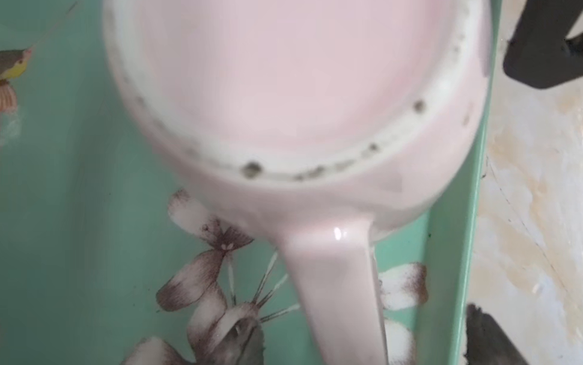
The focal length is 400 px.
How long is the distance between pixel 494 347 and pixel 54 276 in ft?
0.513

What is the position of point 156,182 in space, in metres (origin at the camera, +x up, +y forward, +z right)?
(0.002, 0.168, -0.049)

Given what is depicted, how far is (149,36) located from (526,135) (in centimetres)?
13.9

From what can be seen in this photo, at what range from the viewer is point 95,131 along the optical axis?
0.174 meters

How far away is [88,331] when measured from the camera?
0.557 feet

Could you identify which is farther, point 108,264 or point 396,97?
point 108,264

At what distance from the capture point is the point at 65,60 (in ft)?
0.585

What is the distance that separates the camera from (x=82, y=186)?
0.570ft

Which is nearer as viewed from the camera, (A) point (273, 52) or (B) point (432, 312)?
(A) point (273, 52)

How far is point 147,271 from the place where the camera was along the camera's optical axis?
16.7cm

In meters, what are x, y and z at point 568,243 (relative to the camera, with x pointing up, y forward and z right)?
(-0.021, 0.137, 0.101)

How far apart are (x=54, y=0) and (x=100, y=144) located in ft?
0.208

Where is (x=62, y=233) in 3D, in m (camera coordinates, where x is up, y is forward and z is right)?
(-0.016, 0.174, -0.084)

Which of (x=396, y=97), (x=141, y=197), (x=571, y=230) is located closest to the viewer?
(x=396, y=97)

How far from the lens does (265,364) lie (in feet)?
0.512

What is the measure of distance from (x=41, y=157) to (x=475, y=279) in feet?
0.564

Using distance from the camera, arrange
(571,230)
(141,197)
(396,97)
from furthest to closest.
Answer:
(141,197), (571,230), (396,97)

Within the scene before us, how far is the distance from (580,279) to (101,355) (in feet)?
0.568

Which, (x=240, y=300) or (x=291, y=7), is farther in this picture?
(x=240, y=300)

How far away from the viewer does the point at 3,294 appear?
0.582 feet

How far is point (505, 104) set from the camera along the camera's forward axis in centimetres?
14.3

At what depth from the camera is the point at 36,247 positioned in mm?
176

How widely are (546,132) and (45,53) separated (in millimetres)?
203
